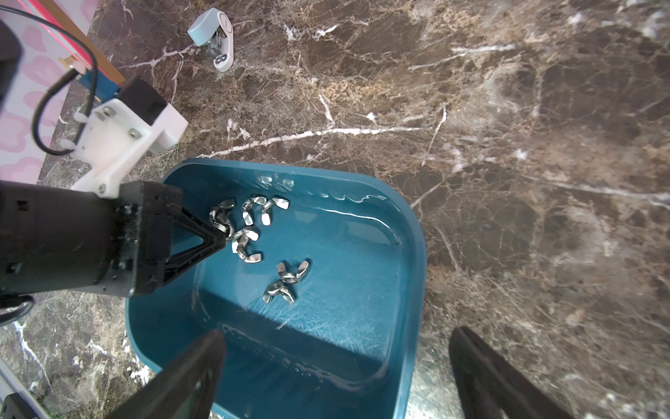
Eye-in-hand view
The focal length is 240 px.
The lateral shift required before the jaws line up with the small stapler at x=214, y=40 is 15 cm to the left.
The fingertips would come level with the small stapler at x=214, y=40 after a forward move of 29 cm.
